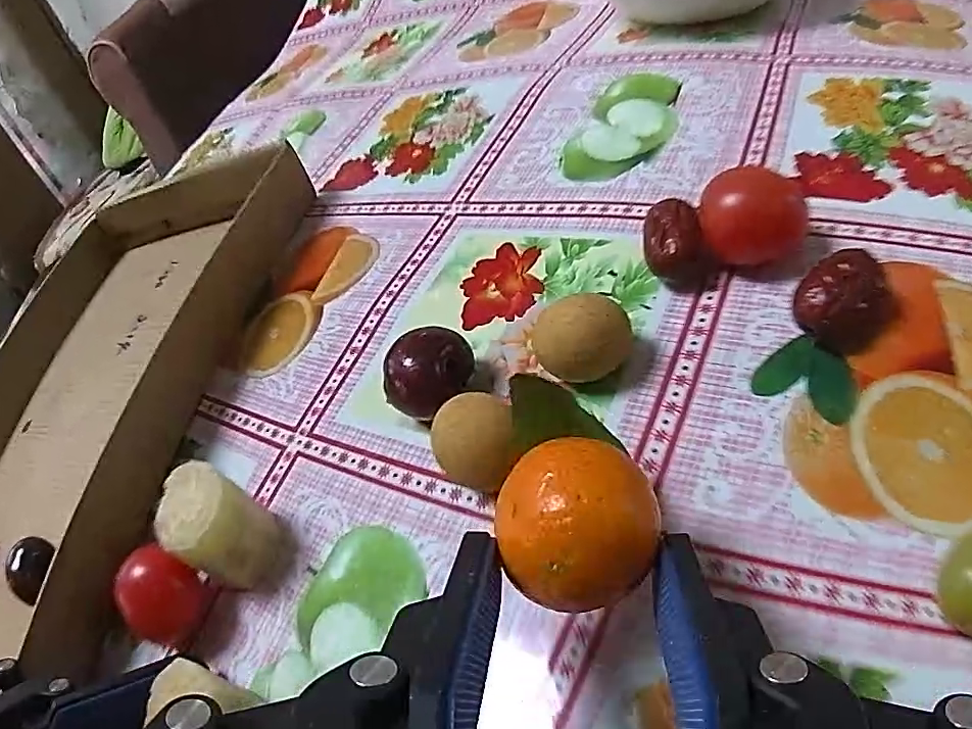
Prompt: If a laser pointer's dot moved from the green leaf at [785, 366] to the pale peeled fruit at [581, 338] on a screen displaying this picture, would it travel right or left?
Response: left

Prompt: With pixel columns counted from the left edge, is the green leaf's column minus the centre column negative or positive?
Response: positive

